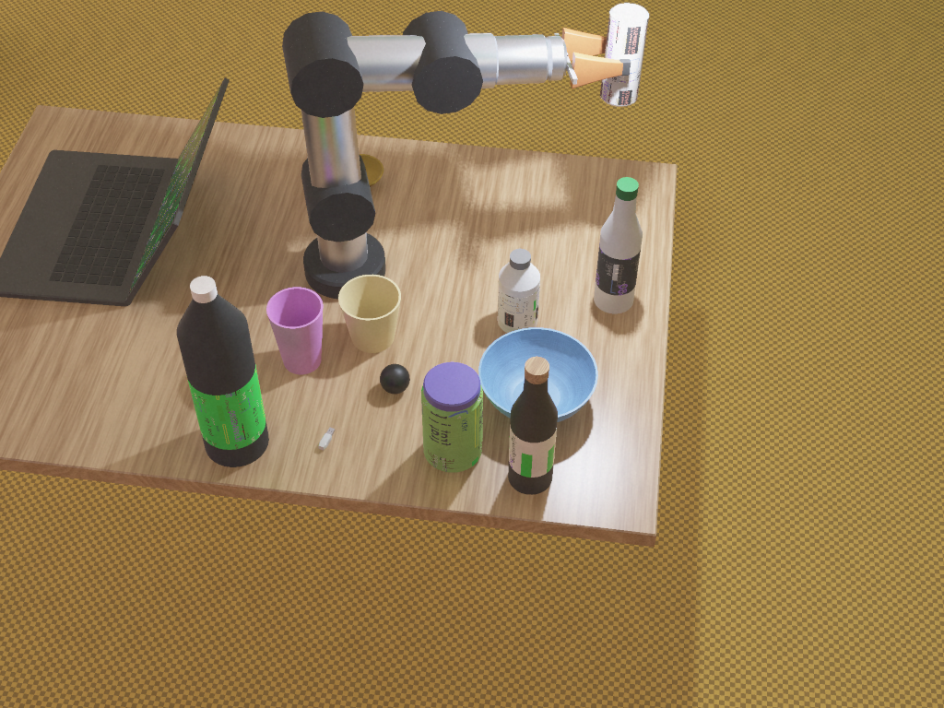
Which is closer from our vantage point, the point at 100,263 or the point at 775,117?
the point at 100,263

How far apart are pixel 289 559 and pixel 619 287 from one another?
3.164ft

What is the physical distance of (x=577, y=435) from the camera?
1.829 meters

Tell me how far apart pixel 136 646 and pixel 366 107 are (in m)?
1.583

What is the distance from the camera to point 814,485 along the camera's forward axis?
2.657m

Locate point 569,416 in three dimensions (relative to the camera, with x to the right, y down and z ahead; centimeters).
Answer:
(13.2, 8.4, 179.3)

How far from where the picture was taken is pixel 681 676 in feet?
7.821

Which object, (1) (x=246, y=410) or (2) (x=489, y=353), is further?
(2) (x=489, y=353)

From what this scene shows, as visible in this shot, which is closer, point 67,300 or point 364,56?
point 364,56

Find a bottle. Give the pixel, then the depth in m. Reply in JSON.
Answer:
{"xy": [222, 377], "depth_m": 1.650}

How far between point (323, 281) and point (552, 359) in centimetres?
36.5

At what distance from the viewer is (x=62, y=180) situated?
2.149m

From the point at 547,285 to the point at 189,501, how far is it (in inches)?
39.13

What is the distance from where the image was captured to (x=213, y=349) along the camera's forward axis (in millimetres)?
1614

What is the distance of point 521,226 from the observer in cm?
209.9

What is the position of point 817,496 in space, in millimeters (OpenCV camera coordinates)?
(688, 284, 2639)

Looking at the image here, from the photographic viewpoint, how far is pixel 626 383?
1889mm

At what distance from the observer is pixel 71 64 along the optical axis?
354.2 cm
